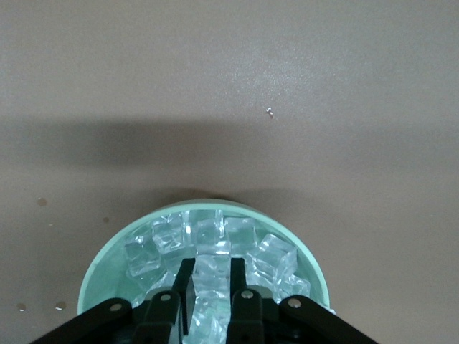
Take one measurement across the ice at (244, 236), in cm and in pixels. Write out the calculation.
Physical size ≈ 1.6 cm
Opposite edges: (229, 237), (255, 236)
Size in pixels = √((255 − 229)² + (237 − 236)²) = 26 px
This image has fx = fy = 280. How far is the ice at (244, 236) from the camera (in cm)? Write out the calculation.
Distance from the camera = focal length × physical size / size in pixels = 280 × 1.6 / 26 = 17.2 cm
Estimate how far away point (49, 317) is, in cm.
20.4
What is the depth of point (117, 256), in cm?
15.4
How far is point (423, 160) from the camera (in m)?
0.189
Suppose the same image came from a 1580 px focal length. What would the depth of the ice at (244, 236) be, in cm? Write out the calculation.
Distance from the camera = focal length × physical size / size in pixels = 1580 × 1.6 / 26 = 97.2 cm
